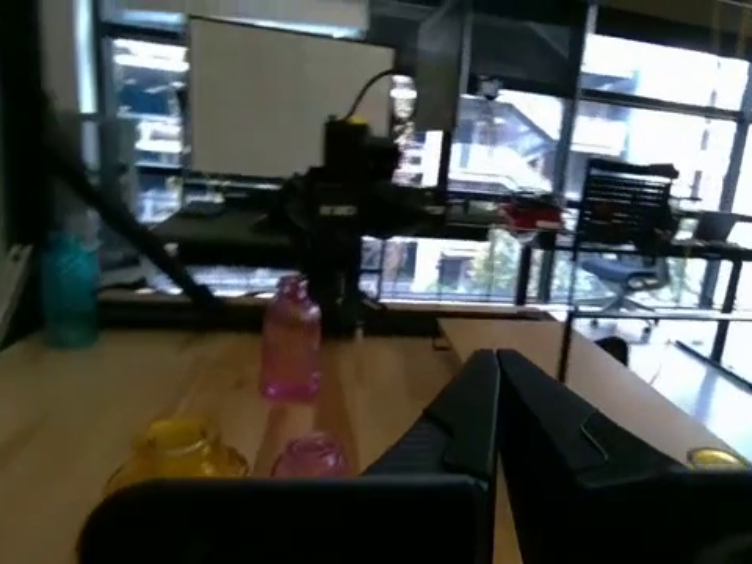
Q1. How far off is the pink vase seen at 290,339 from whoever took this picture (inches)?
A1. I'd estimate 20.8 inches.

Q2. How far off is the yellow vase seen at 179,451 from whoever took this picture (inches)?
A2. I'd estimate 10.8 inches.

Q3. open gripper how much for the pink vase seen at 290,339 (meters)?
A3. It measures about 0.059 meters.

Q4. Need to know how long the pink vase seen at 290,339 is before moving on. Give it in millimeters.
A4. I'd put the pink vase seen at 290,339 at 131 millimeters.

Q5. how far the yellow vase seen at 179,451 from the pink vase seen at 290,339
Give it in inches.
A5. Somewhere around 10.1 inches.

